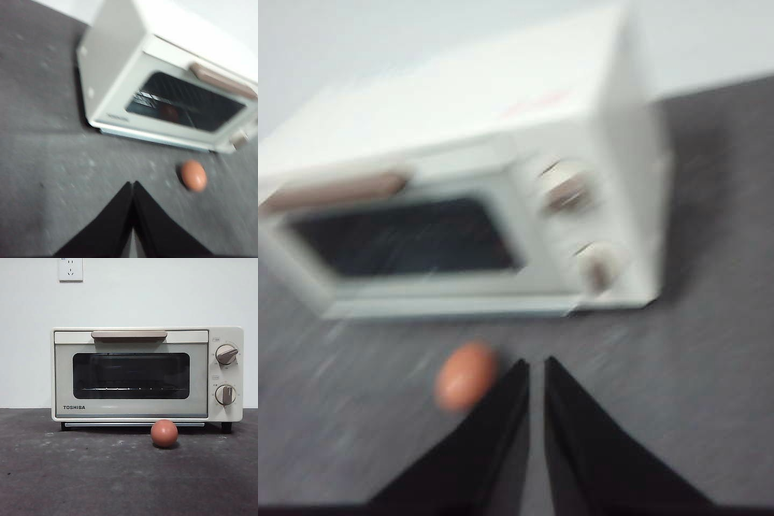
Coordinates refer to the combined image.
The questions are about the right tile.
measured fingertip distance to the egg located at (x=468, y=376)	28.0 cm
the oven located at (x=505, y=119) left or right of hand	left
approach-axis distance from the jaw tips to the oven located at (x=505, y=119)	22.0 cm
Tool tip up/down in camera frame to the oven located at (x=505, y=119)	up
